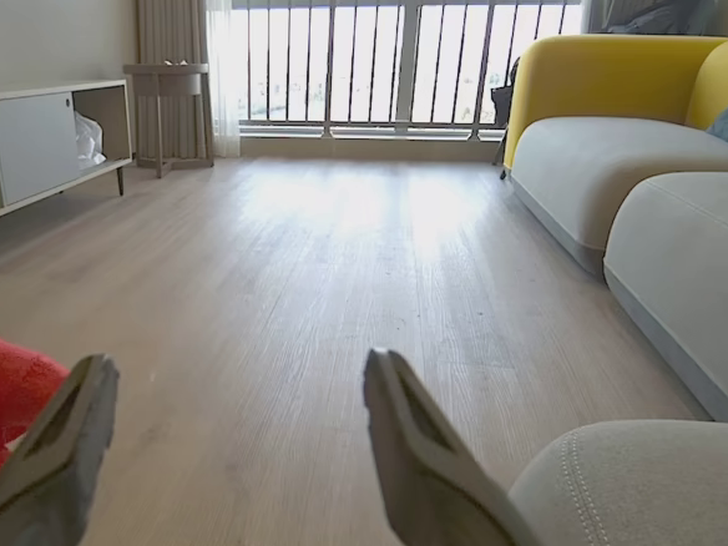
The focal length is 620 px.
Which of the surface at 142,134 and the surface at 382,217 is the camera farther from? surface at 142,134
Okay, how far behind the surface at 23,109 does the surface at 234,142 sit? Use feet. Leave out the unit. 5.7
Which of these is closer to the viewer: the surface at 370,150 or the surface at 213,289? surface at 213,289
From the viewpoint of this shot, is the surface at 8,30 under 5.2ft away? No.
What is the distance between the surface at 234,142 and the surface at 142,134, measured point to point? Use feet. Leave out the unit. 1.9
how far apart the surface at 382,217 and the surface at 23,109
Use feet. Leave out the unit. 4.1
